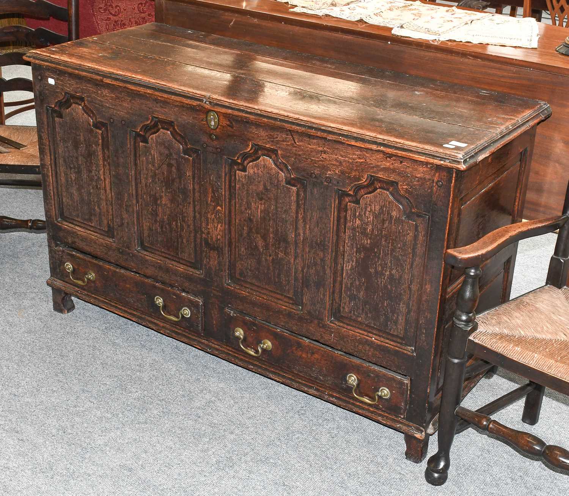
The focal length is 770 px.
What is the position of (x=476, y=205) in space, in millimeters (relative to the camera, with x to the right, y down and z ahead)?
(508, -113, 2039)

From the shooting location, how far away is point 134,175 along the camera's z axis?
2.47 m

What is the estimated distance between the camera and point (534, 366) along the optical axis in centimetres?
185

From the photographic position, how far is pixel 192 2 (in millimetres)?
2928

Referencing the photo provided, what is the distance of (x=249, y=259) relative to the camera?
232 cm

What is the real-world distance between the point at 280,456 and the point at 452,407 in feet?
1.78

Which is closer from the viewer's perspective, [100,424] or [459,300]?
[459,300]

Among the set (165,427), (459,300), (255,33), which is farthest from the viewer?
(255,33)

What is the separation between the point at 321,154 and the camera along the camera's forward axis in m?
2.04

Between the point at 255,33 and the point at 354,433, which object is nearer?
the point at 354,433

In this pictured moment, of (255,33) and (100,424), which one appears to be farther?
(255,33)

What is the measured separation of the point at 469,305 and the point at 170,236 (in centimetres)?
101

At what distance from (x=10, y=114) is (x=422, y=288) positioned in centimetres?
300

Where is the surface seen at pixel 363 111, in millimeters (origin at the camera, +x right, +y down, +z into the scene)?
(216, -372, 2094)

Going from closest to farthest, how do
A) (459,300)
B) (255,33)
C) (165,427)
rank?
(459,300) → (165,427) → (255,33)

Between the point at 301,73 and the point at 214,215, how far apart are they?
0.52m

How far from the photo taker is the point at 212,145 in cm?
224

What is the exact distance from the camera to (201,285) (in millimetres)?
2471

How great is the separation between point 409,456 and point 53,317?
1437 millimetres

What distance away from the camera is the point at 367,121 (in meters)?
2.01

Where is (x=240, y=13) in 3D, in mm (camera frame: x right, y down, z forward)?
(-161, -863, 2834)

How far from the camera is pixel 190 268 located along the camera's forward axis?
8.14 ft

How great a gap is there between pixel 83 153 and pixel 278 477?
1.23 metres
